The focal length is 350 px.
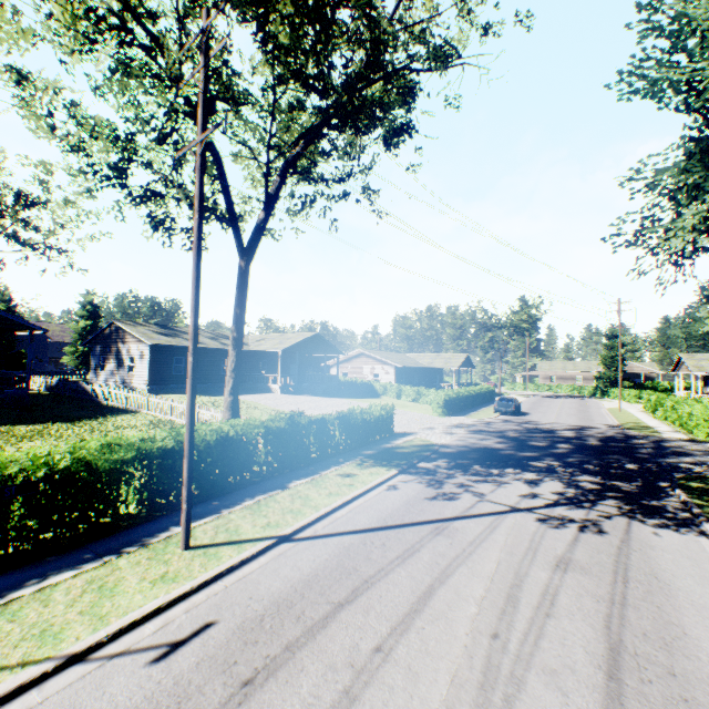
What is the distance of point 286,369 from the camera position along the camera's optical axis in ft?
140

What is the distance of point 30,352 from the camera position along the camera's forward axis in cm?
2012

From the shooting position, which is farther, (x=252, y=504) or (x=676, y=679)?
(x=252, y=504)

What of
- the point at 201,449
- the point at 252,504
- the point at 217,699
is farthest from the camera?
the point at 201,449

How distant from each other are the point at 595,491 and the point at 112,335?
36.9 m

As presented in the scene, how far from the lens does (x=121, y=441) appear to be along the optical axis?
9336 mm

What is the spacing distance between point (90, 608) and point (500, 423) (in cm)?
2669

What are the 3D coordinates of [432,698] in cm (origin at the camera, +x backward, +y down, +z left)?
(-436, 423, -96)

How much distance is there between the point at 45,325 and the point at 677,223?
105 m

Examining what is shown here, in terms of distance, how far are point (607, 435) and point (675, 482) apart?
36.2 feet

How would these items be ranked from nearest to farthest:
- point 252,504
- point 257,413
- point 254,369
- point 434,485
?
point 252,504 < point 434,485 < point 257,413 < point 254,369

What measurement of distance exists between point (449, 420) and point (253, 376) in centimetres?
2024

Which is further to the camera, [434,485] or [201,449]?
[434,485]

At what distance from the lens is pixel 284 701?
14.0ft

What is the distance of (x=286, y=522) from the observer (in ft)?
29.5

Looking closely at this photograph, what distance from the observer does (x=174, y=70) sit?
32.5 feet

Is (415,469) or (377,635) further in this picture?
(415,469)

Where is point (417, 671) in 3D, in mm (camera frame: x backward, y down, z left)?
(-4742, 4246, -837)

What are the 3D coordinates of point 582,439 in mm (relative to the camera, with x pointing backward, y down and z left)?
(-21734, 5196, -13958)

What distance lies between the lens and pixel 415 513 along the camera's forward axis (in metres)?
9.98

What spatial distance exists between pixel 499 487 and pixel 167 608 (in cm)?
1036

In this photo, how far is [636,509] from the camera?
10703mm

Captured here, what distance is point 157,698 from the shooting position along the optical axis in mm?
4293
